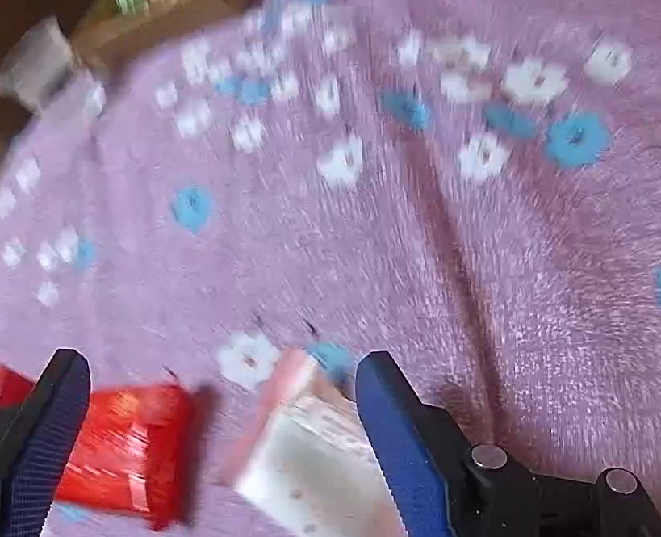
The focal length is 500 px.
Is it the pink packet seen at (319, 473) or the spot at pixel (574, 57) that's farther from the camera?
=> the spot at pixel (574, 57)
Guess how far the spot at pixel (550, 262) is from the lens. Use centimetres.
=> 14.9 cm
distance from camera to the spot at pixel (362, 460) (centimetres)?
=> 13.4 cm
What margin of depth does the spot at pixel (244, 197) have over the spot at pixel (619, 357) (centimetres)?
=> 9.9 cm
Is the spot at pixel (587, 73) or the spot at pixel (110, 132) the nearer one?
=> the spot at pixel (587, 73)
